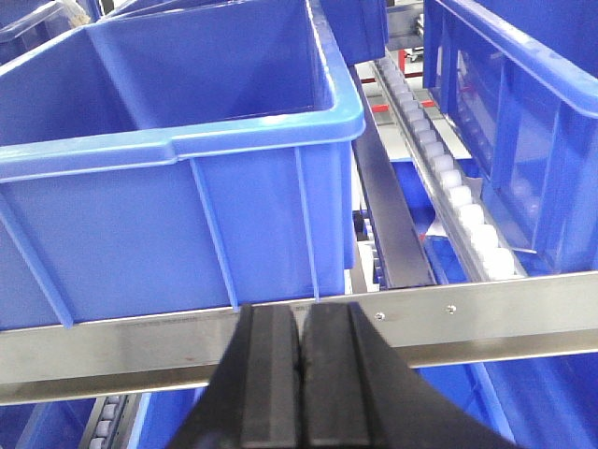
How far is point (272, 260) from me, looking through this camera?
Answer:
14 inches
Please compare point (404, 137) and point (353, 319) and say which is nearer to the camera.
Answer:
Point (353, 319)
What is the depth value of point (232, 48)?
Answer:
27 inches
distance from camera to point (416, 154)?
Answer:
24 inches
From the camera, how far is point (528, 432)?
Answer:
31 inches
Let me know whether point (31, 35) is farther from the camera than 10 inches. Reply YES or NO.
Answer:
YES
